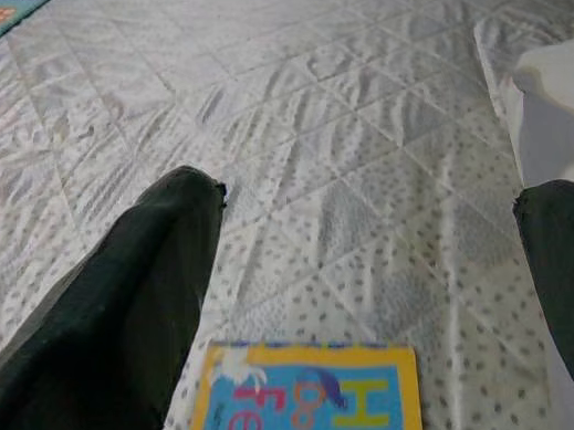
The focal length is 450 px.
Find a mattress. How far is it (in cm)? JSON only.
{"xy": [296, 62], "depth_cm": 76.3}
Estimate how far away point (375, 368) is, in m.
0.400
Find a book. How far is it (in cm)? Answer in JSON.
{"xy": [262, 392], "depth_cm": 39.1}
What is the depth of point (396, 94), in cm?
68.5
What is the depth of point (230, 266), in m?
0.487
